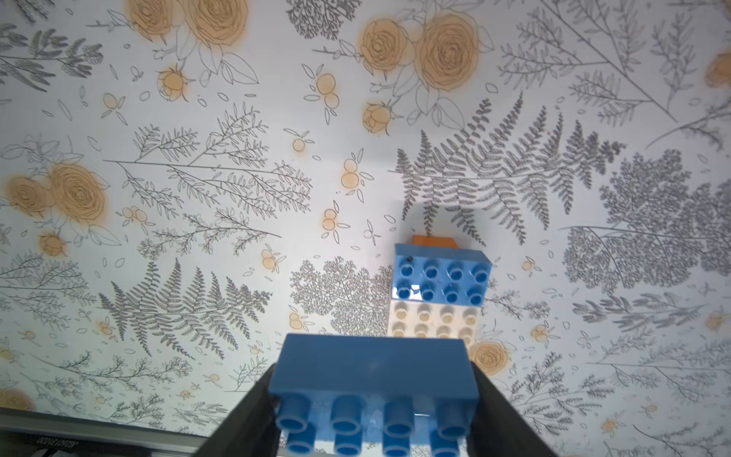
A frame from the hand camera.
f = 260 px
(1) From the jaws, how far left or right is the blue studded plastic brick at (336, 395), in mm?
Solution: 10 mm left
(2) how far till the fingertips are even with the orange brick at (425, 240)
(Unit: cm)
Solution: 11.3 cm
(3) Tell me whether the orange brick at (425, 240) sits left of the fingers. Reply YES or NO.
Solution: NO
